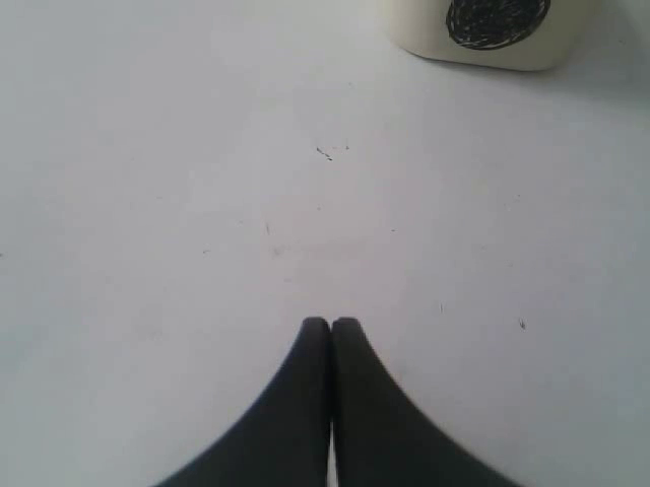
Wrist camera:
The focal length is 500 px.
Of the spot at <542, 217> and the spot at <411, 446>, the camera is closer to the spot at <411, 446>.
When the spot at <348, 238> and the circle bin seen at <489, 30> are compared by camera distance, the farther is the circle bin seen at <489, 30>.
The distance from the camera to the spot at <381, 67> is 38.1 centimeters.
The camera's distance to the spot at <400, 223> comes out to 29.0 centimeters.
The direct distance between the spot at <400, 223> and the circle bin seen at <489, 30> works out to 17.2 centimeters.
